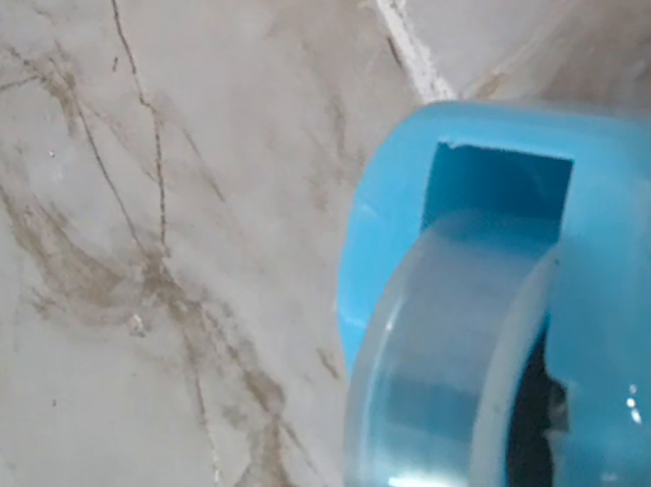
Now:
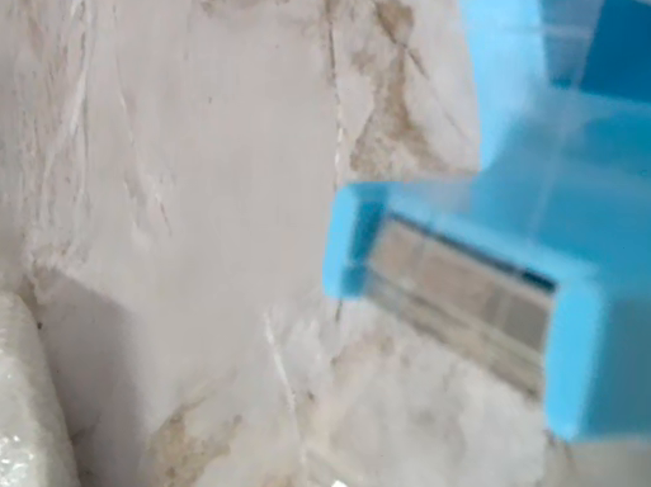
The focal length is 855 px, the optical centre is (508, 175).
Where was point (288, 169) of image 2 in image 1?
out of view
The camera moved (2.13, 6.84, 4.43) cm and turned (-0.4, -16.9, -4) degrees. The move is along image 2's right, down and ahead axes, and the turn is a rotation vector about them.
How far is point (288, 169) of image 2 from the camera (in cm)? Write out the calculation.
Match in image 1: out of view, so can't triangulate
Estimated depth ≈ 18.2 cm
